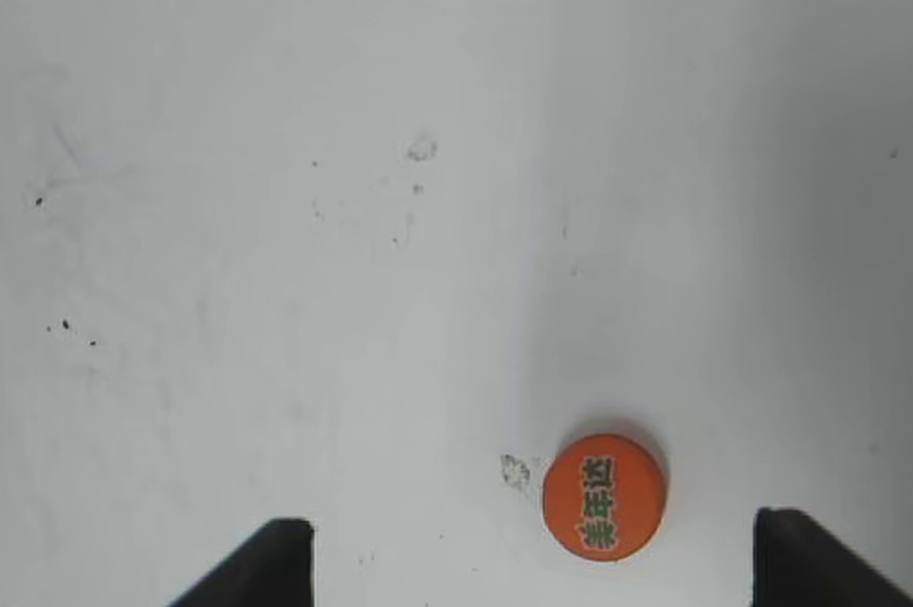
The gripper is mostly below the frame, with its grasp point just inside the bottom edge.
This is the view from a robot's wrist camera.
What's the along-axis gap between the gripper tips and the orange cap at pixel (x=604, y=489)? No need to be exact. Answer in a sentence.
The axial distance from the jaws to the orange cap at pixel (x=604, y=489) is 8 cm.
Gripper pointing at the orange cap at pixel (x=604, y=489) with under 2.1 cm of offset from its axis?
no
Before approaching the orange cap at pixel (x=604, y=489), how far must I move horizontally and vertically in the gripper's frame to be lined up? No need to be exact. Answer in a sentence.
To center the orange cap at pixel (x=604, y=489) on the tool axis, the gripper moves 2 cm to the right and 3 cm down.
